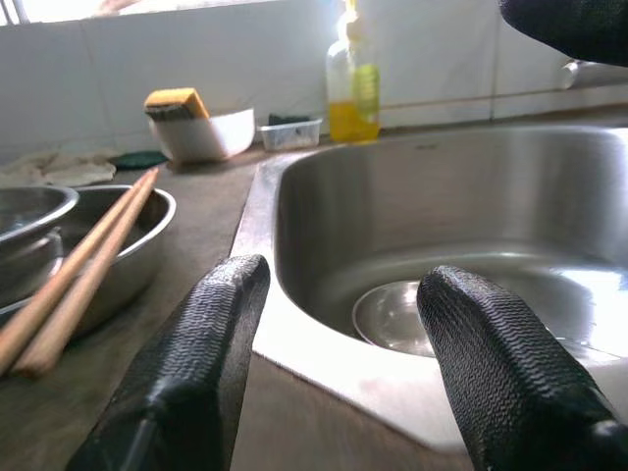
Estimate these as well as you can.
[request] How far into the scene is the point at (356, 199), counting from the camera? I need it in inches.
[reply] 21.4
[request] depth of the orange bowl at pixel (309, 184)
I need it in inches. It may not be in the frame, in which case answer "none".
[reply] none
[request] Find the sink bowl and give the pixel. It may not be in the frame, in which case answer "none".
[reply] (392, 316)
